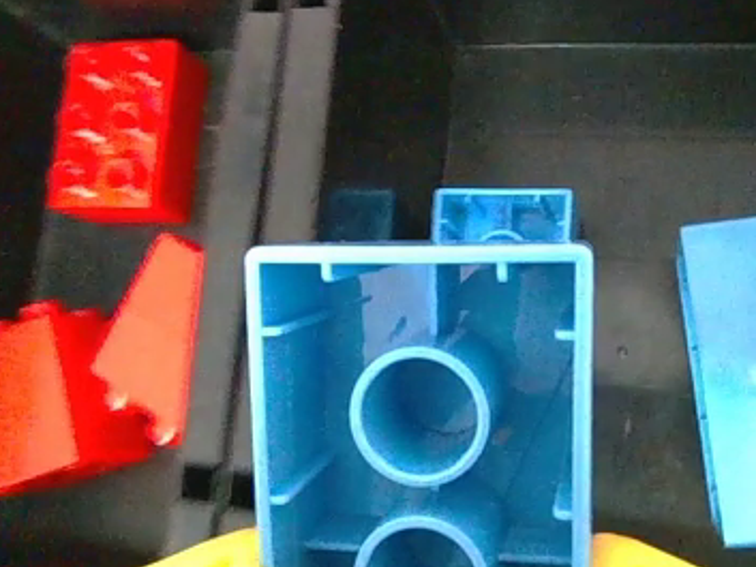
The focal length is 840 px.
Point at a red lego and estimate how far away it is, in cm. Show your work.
Position in the image: (123, 167)
Edge pixels: (117, 220), (139, 42)
Size in the image = √((139 - 117)² + (220 - 42)²) = 179 px
Real size ≈ 4.9 cm
Distance from the camera = focal length × real size / size in the image = 840 × 4.9 / 179 = 23.0 cm
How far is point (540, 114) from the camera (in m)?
0.218
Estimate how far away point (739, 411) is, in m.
0.164
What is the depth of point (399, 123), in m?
0.185
